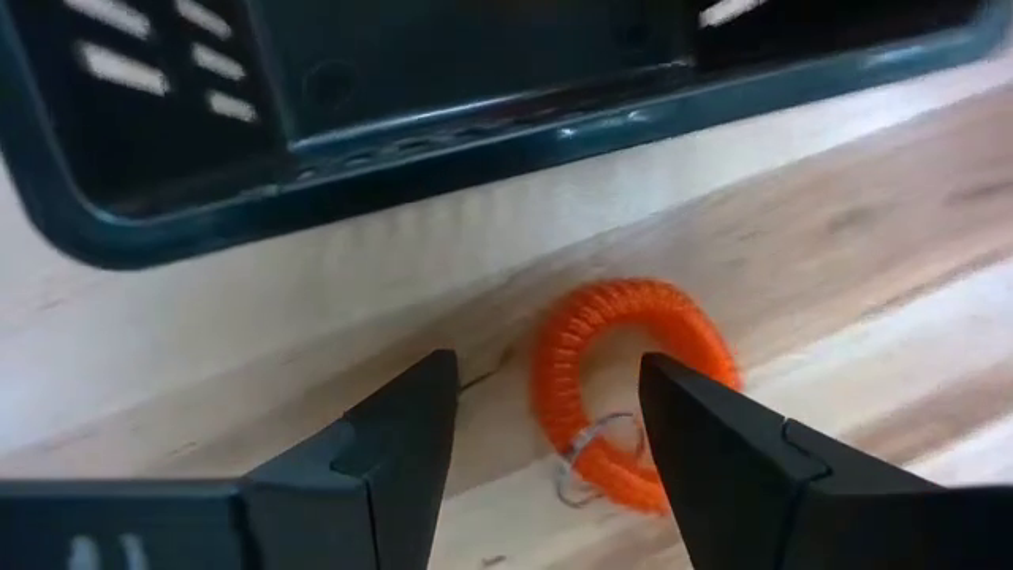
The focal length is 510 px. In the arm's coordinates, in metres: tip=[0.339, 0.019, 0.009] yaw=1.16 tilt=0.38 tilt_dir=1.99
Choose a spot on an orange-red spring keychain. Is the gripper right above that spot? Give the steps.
Orange-red spring keychain: pixel (644, 303)
Spot straight below the gripper: (553, 376)
Offset right in the image: about 0.021 m
Offset up in the image: about 0.015 m
Image right, in the arm's axes = (cos(yaw), sin(yaw)) = (cos(1.16), sin(1.16)) = (0.399, 0.917)
Image up, in the arm's axes = (-sin(yaw), cos(yaw)) = (-0.917, 0.399)
Move = offset right * image right + offset up * image up = 0.021 * (0.399, 0.917) + 0.015 * (-0.917, 0.399) = (-0.005, 0.025) m
Target = tip + move = (0.339, 0.019) + (-0.005, 0.025) = (0.334, 0.044) m
Length of the move = sqrt((-0.005)^2 + 0.025^2) = 0.025 m
Lined up (within 0.02 m)? 0.025 >= 0.02, so no
